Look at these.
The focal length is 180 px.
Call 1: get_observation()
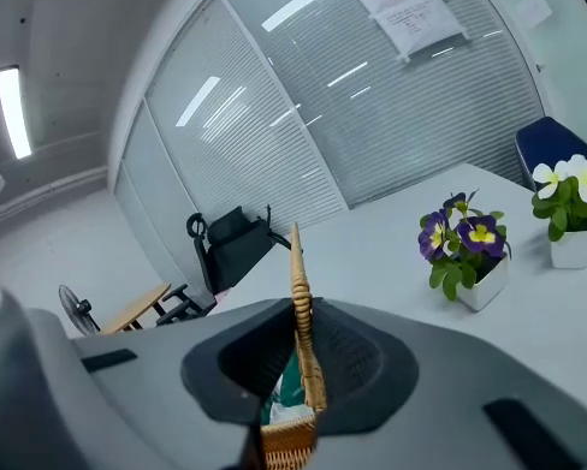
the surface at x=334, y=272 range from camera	46.7 cm
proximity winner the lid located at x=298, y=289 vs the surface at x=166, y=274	the lid located at x=298, y=289
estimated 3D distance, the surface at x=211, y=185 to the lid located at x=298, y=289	126.6 cm
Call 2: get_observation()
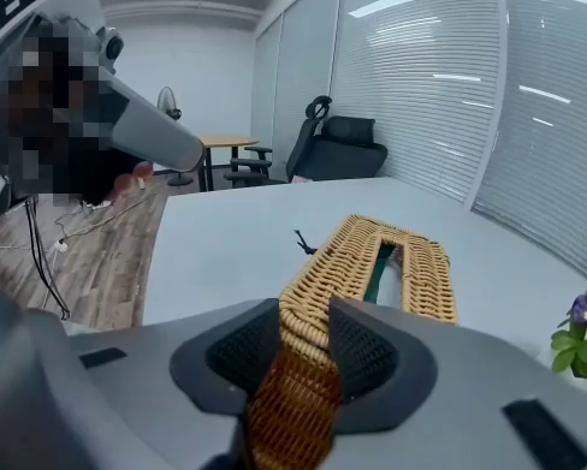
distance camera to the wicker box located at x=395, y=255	20.5 cm
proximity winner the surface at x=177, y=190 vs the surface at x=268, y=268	the surface at x=268, y=268
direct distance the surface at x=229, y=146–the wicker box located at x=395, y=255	155.9 cm
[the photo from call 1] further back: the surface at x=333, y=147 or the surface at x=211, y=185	the surface at x=211, y=185
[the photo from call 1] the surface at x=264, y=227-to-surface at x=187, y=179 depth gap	22.2 cm
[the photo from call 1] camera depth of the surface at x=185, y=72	83.7 cm
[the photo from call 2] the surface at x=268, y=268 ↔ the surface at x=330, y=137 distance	100.5 cm
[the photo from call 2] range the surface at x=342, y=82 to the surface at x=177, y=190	232.4 cm
